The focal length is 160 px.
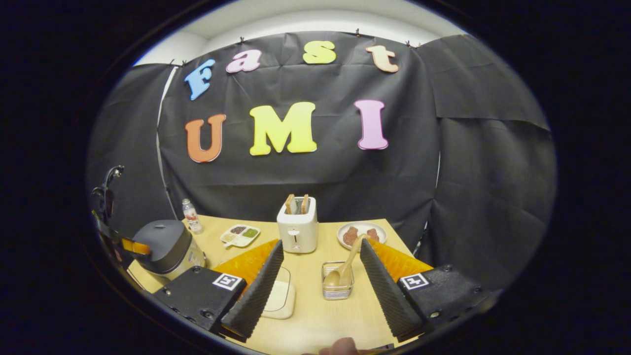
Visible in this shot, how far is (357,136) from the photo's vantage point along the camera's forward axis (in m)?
0.79

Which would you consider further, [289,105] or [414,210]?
[414,210]

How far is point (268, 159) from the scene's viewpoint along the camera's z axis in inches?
32.02

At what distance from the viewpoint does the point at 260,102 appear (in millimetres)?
759

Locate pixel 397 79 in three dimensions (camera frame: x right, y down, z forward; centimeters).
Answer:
(50.6, -73.4, 71.1)

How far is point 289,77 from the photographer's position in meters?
0.73

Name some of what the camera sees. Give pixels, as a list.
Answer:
- wire chopstick holder (339,290)
- table (315,315)

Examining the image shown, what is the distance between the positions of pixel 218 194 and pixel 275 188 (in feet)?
1.23

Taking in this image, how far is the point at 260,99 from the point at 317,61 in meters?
0.46

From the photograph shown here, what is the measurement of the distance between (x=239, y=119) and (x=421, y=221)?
4.409 ft

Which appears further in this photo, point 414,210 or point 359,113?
point 414,210

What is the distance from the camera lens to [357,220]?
2.876 feet

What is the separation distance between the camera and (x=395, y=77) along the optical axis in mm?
713

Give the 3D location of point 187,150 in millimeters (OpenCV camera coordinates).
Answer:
(-817, -218, 725)

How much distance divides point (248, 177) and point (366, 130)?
699 millimetres

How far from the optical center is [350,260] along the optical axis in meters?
0.34

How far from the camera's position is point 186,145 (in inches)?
28.22
